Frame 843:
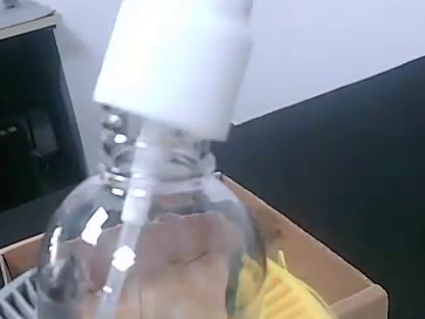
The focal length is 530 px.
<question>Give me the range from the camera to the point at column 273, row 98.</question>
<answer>111.6 cm</answer>
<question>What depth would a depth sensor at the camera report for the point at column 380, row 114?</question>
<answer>56.9 cm</answer>
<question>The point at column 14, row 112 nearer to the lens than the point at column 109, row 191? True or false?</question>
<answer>false</answer>
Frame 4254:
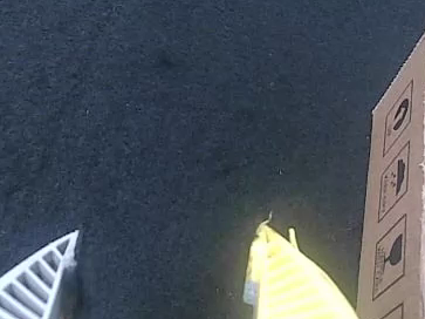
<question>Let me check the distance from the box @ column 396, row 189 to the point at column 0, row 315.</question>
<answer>14.9 cm</answer>
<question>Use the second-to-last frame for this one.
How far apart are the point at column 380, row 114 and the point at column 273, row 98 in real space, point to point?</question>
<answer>55.5 cm</answer>
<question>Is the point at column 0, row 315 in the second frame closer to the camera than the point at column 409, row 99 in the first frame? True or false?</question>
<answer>true</answer>
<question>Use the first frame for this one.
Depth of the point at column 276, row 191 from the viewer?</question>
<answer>47.0 cm</answer>
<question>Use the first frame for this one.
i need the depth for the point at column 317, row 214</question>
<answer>43.9 cm</answer>
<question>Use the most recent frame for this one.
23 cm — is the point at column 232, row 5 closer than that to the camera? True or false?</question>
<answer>false</answer>
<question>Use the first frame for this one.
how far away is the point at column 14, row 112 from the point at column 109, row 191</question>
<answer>156.9 cm</answer>
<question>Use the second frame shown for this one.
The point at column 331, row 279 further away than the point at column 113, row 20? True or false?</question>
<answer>false</answer>
